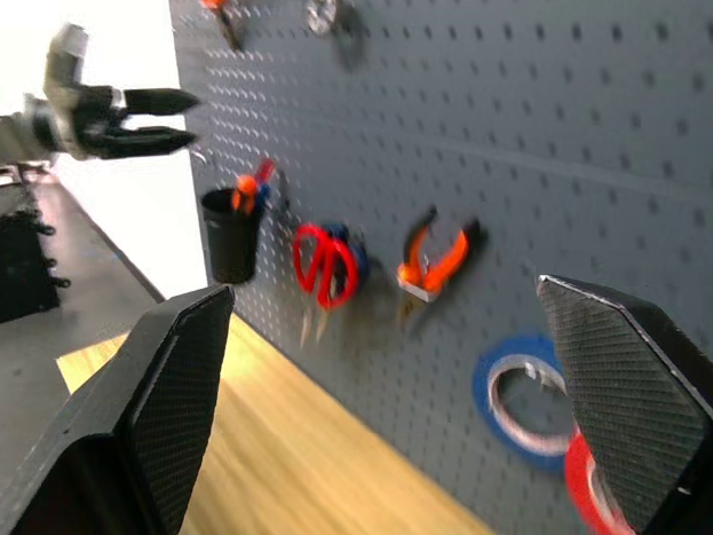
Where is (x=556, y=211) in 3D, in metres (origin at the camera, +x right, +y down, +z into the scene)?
(0.147, -0.041, 0.332)

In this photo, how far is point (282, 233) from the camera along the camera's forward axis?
64.7 cm

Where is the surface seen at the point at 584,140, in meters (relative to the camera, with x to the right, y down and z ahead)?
(0.154, -0.086, 0.305)

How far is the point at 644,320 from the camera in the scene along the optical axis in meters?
0.075

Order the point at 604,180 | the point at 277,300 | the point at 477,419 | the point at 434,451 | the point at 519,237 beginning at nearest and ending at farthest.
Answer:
the point at 604,180 < the point at 519,237 < the point at 477,419 < the point at 434,451 < the point at 277,300

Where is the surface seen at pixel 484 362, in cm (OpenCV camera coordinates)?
(11.5, 8.5, 40.5)

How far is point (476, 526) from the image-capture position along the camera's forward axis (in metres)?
0.475

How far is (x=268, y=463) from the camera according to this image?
557 mm

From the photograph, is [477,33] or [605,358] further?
[477,33]

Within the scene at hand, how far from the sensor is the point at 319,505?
0.508 meters

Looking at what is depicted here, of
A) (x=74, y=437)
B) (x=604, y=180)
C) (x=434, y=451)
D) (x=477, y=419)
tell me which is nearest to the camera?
(x=74, y=437)

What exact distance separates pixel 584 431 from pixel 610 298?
0.093 ft

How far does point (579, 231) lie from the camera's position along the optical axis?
324mm

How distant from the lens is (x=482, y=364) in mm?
410

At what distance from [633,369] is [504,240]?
31.1 cm

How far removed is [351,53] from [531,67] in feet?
0.626

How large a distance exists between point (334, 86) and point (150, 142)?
0.648ft

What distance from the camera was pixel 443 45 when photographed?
1.200 ft

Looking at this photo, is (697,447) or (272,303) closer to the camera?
(697,447)

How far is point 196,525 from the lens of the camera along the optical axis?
0.487 meters

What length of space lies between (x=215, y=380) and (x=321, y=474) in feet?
1.662

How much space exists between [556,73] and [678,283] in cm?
15.9
